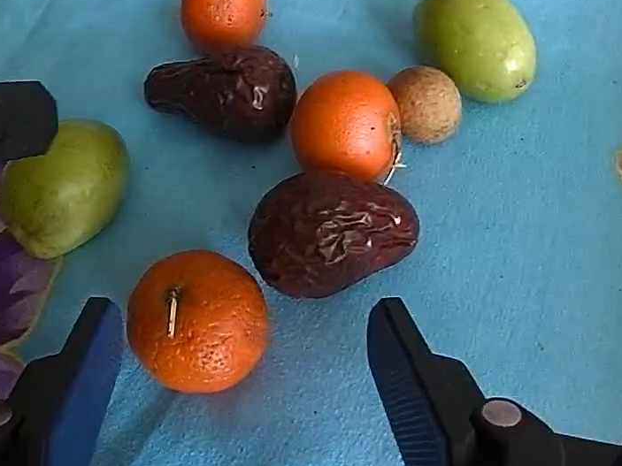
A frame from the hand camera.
- If a robot sorting these two by position mixed up its rule and ordered them left-to-right instead of right-to-left, which comes first, the wrinkled brown date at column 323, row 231 or the small tan fruit at column 426, row 95? Answer in JSON.
- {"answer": "the wrinkled brown date"}
- If the small tan fruit at column 426, row 95 were packed so it is in the same image column as the wrinkled brown date, would that mean pushing it right? Answer in JSON.
- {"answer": "no"}
